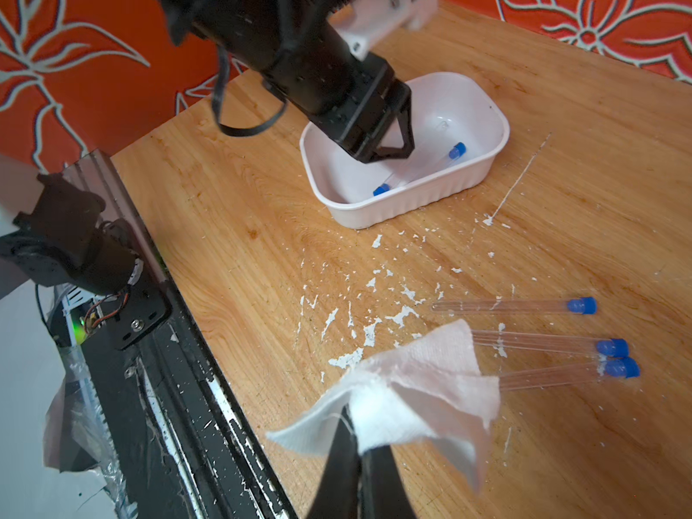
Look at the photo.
Question: Is pixel <234, 468> located more distant from the camera compared to pixel <103, 129>? (Y/N)
Answer: N

Question: Find the distance between pixel <209, 416> and the camera. (Unit: centimetres)
Answer: About 31.9 cm from the camera.

Question: From the camera, how far is pixel <462, 292>, in centimetres?
Answer: 32.4 cm from the camera.

Question: distance from camera to pixel <226, 382>, in centimetres?
Answer: I'd say 33.4 cm.

Question: the depth at pixel <491, 266>, in centimetres?
Answer: Looks like 33.1 cm.

Question: dist pixel <491, 266> to pixel <209, 416>, in centimetres?
Answer: I get 34.6 cm.

Question: Estimate depth: pixel <226, 171>. (Unit: centimetres)
Answer: It's about 48.3 cm away.

